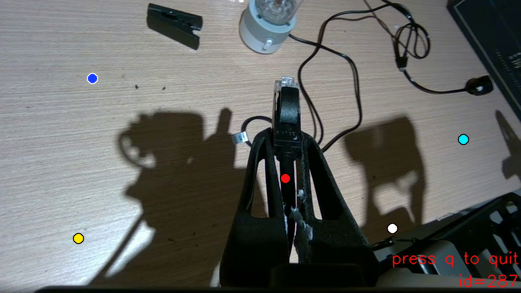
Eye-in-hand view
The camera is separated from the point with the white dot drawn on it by 33.4 centimetres.
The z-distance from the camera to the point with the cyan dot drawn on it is 42.4 centimetres.
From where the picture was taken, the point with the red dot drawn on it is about 11.0 centimetres away.
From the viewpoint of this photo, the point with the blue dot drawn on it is 26.6 centimetres away.
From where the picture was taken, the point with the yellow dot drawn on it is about 22.6 centimetres away.
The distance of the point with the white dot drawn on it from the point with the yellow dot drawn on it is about 34.2 centimetres.
